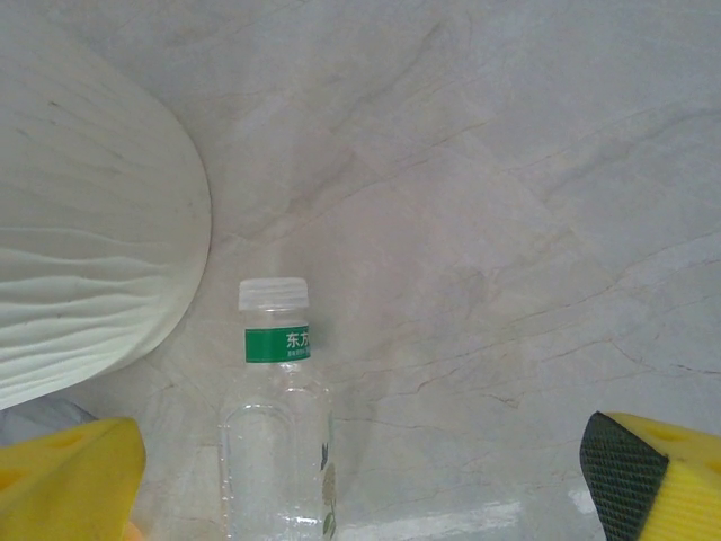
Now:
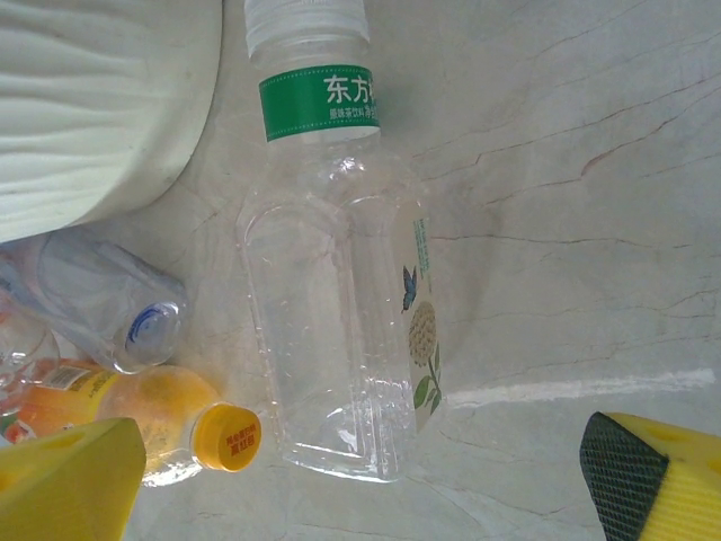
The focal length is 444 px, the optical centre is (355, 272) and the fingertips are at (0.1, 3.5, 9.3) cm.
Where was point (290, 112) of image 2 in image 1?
[264, 350]
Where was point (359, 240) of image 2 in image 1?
[299, 427]
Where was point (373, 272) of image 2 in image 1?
[305, 446]
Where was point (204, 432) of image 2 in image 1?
out of view
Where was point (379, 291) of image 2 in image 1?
[309, 459]
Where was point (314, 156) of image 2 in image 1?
[276, 375]
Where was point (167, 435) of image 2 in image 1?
out of view
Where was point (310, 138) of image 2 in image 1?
[274, 365]
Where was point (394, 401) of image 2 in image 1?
[310, 532]
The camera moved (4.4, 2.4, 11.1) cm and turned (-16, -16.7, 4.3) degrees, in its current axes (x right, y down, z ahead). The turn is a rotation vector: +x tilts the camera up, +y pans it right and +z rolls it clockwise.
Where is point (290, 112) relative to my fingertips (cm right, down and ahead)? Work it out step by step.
Same point in image 1: (264, 350)
Lens distortion: small
Corrected for the turn = (264, 350) rotated by (16, 16.7, -4.3) degrees = (397, 226)
Shift in y = 226 - 112 = 114 px
Pixels from centre = 226 - 272 = -46 px
Depth = (focal length * move down - pixels from centre * move ahead) / shift = (444 * 2.4 - (-46) * 11.1) / 114 = (1065.6 - (-510.6)) / 114 = 1576.2 / 114 = 13.8 cm
Right of the camera = (x - centre x) * depth / focal length = (290 - 355) * 13.8 / 444 = -2.0 cm
Down from the camera = (y - centre y) * depth / focal length = (112 - 272) * 13.8 / 444 = -5.0 cm
Offset = (right, down, depth) - fingertips = (-2.0, -5.0, 13.8) - (0.1, 3.5, 9.3) = (-2.1, -8.5, 4.5) cm
Between the fingers? no
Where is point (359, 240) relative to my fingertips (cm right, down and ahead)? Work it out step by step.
Same point in image 1: (299, 427)
Lens distortion: small
Corrected for the turn = (299, 427) rotated by (16, 16.7, -4.3) degrees = (436, 296)
Shift in x = 436 - 359 = 77 px
Pixels from centre = 436 - 355 = 81 px
Depth = (focal length * move right - pixels from centre * move ahead) / shift = (444 * 4.4 - 81 * 11.1) / 77 = (1953.6 - 899.1) / 77 = 1054.5 / 77 = 13.7 cm
Right of the camera = (x - centre x) * depth / focal length = (359 - 355) * 13.7 / 444 = 0.1 cm
Down from the camera = (y - centre y) * depth / focal length = (240 - 272) * 13.7 / 444 = -1.0 cm
Offset = (right, down, depth) - fingertips = (0.1, -1.0, 13.7) - (0.1, 3.5, 9.3) = (0.0, -4.5, 4.4) cm
Between the fingers? no
